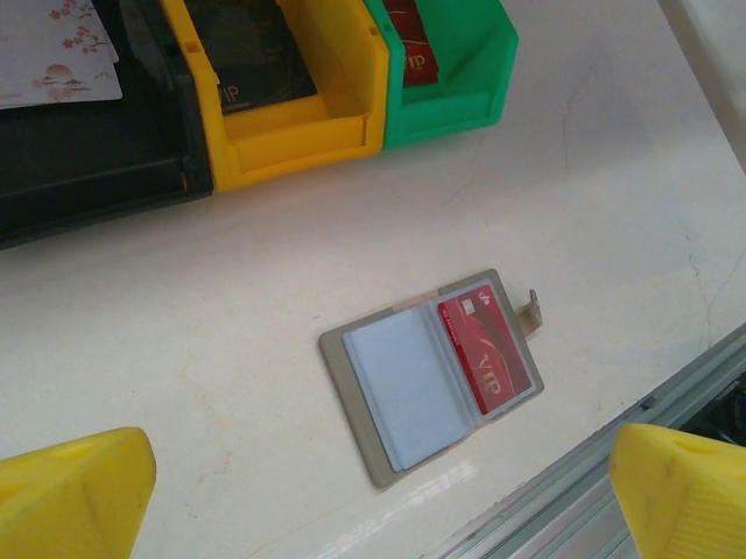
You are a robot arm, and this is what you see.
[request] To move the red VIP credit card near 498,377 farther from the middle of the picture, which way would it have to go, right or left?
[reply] right
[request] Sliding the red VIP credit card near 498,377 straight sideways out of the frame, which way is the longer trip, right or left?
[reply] left
